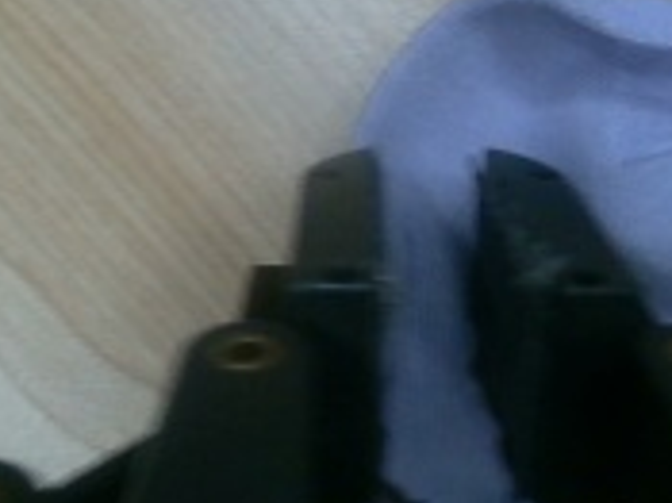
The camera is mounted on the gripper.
distance camera to the point at (558, 347):
7.5 cm
depth of the point at (21, 405):
11.0 cm
Euclidean distance the point at (408, 266) to the point at (558, 347):
2.5 cm
the point at (263, 117)–the point at (240, 205) distance:
1.3 cm
sensor-to-point at (263, 117) distance:
11.7 cm
spatial distance the point at (163, 182) to the point at (21, 405):
3.4 cm
sensor-to-point at (163, 182) distance:
11.5 cm
camera range to the point at (240, 205):
11.5 cm
